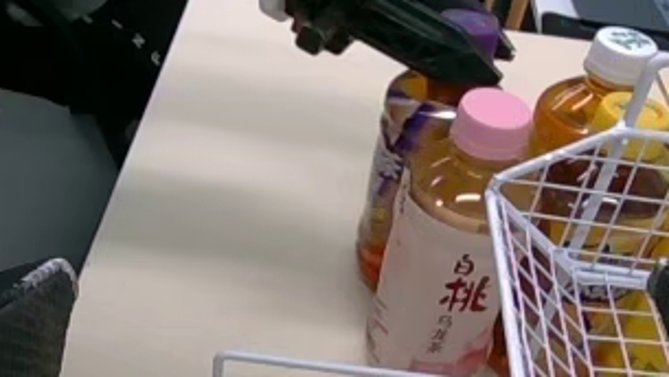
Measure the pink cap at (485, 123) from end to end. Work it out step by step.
Actual span ≈ 3.2 cm
Edges: (455, 123), (531, 123)
Span in the image = 531 - 455 = 76 px
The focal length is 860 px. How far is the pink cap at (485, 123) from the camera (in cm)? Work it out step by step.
Depth = focal length × actual span / span in the image = 860 × 3.2 / 76 = 36.2 cm
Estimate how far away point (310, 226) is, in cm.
52.3
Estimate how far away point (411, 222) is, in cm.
38.1
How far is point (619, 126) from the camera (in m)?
0.260
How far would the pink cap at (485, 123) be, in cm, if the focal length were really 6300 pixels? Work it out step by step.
Depth = focal length × actual span / span in the image = 6300 × 3.2 / 76 = 265.3 cm
